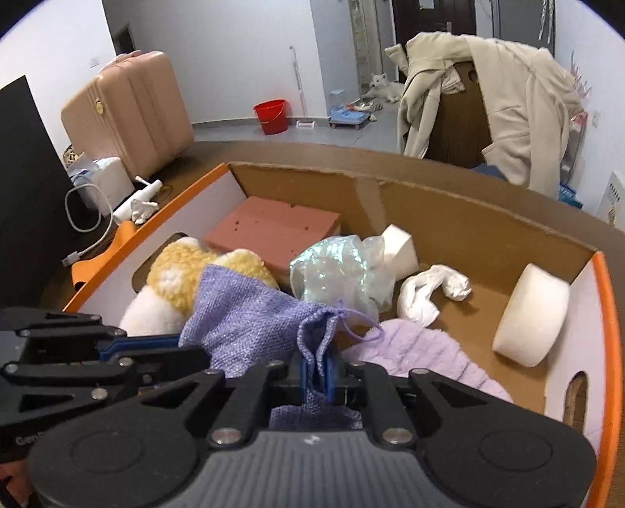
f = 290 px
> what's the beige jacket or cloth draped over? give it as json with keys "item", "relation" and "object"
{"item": "beige jacket or cloth", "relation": "draped over", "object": "brown chair back"}
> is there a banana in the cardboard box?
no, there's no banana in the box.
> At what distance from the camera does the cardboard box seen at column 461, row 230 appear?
18.5 cm
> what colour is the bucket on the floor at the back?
bright red
